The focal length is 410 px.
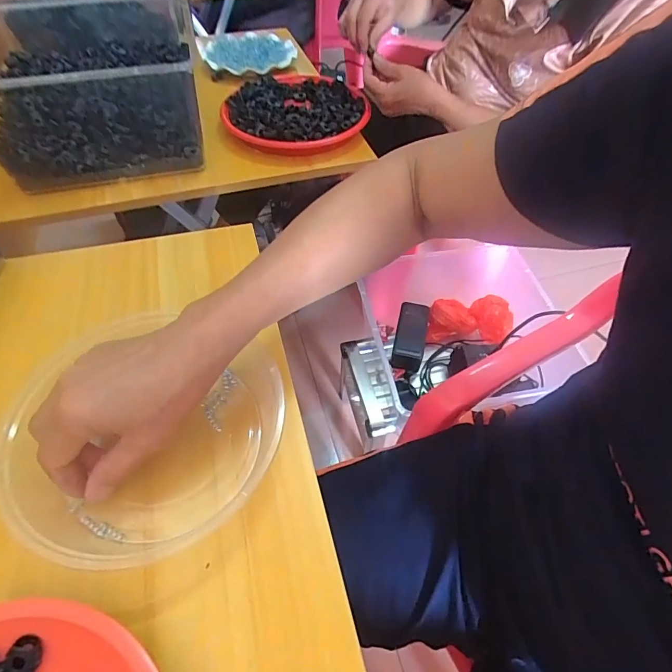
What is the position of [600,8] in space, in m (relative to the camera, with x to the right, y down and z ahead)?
(0.351, -0.435, 0.544)

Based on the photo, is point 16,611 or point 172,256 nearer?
point 16,611

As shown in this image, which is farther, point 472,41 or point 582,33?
point 472,41

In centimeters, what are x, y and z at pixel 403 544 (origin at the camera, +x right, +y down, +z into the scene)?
(6.4, 19.5, 38.4)

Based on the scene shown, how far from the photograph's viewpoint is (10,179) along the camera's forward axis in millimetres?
542

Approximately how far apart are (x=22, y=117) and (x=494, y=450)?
74.4cm

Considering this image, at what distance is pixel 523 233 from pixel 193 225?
0.669 m

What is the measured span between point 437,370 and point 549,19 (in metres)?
0.552

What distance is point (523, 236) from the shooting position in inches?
11.76

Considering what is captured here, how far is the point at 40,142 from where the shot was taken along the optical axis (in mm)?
563

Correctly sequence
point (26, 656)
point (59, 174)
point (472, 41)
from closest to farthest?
point (26, 656), point (59, 174), point (472, 41)

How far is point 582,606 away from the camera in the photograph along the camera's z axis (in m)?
0.271

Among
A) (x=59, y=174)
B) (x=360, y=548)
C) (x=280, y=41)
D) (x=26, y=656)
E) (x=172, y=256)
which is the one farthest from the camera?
(x=280, y=41)

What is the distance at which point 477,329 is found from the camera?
29.38 inches

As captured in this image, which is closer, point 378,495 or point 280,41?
point 378,495

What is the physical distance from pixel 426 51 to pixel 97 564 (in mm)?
1106

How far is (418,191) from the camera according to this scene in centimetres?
31.3

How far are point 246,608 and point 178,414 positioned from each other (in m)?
0.129

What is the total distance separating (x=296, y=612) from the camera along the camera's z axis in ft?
0.853

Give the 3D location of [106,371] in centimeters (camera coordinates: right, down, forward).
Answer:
(-14.0, 2.2, 25.3)

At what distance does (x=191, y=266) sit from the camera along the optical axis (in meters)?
0.434

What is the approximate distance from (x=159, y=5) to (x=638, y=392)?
906mm

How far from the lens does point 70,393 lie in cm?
24.5
